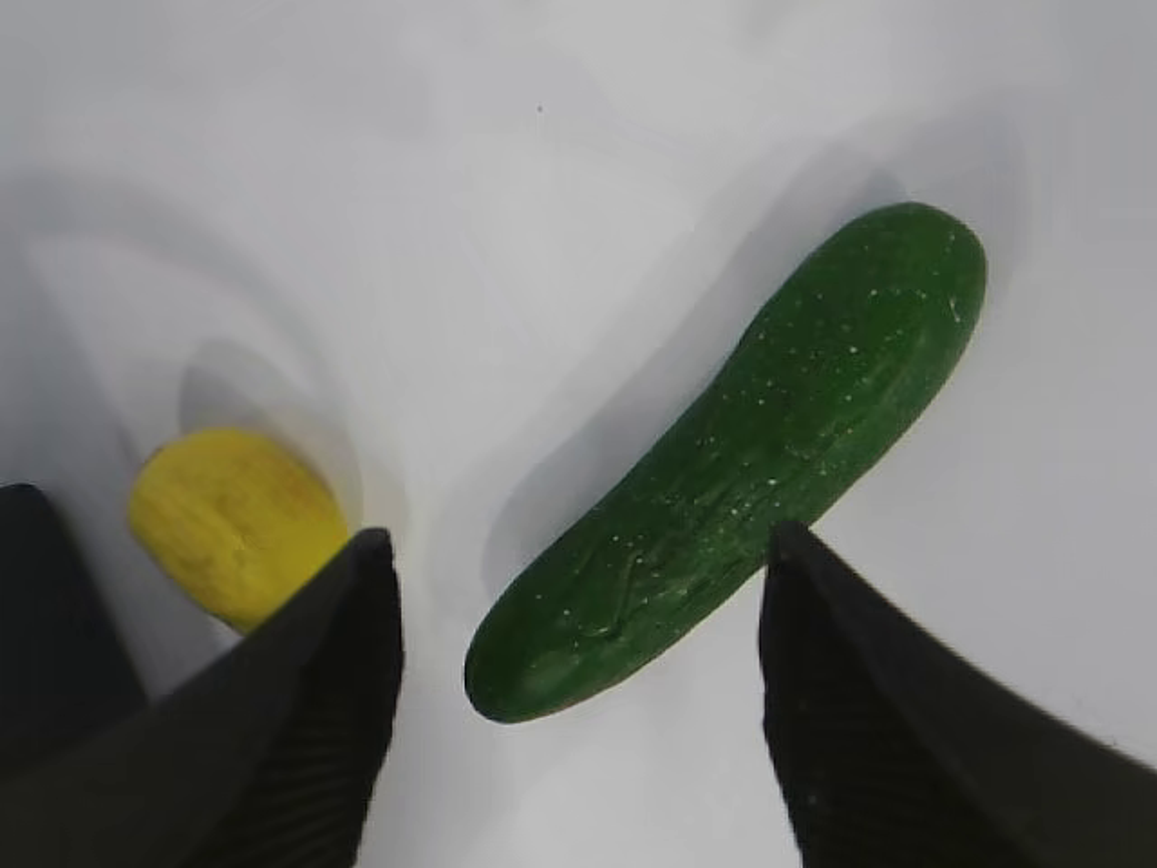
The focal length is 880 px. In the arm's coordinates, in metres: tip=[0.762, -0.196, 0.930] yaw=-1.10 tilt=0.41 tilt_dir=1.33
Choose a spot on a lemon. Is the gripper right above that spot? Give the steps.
Lemon: pixel (237, 525)
Going straight down, the gripper lands at: (700, 438)
Offset right in the picture ≈ -0.136 m
Offset up in the picture ≈ -0.033 m
Picture right, in the arm's axes = (cos(yaw), sin(yaw)) = (cos(-1.10), sin(-1.10)) = (0.454, -0.891)
Picture up, in the arm's axes = (-sin(yaw), cos(yaw)) = (0.891, 0.454)
Move = offset right * picture right + offset up * picture up = -0.136 * (0.454, -0.891) + (-0.033) * (0.891, 0.454) = (-0.091, 0.106) m
New position = tip + move = (0.762, -0.196) + (-0.091, 0.106) = (0.671, -0.090) m
Distance to move = sqrt((-0.091)^2 + 0.106^2) = 0.140 m
Lined up (within 0.02 m)? 0.140 >= 0.02, so no
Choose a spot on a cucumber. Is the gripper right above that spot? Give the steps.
Cucumber: pixel (760, 454)
Going straight down, the gripper lands at: (700, 438)
Offset right in the picture ≈ 0.014 m
Offset up in the picture ≈ -0.003 m
Picture right, in the arm's axes = (cos(yaw), sin(yaw)) = (cos(-1.10), sin(-1.10)) = (0.454, -0.891)
Picture up, in the arm's axes = (-sin(yaw), cos(yaw)) = (0.891, 0.454)
Move = offset right * picture right + offset up * picture up = 0.014 * (0.454, -0.891) + (-0.003) * (0.891, 0.454) = (0.004, -0.014) m
New position = tip + move = (0.762, -0.196) + (0.004, -0.014) = (0.766, -0.210) m
Distance to move = sqrt(0.004^2 + (-0.014)^2) = 0.015 m
Lined up (within 0.02 m)? 0.015 < 0.02, so yes
